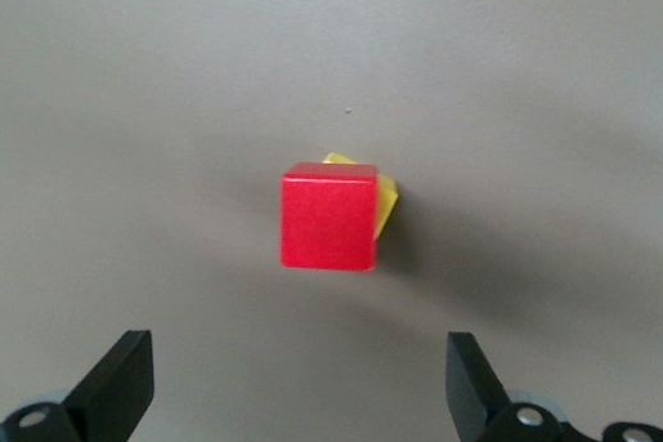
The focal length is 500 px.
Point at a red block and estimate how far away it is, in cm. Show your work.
Location: (328, 215)
Edges: (281, 216), (373, 216)
Size in the image = 373 - 281 = 92 px
Physical size ≈ 4.6 cm
Depth = focal length × physical size / size in the image = 500 × 4.6 / 92 = 25.0 cm
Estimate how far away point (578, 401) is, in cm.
36.1
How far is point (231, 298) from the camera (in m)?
0.371
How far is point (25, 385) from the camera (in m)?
0.395
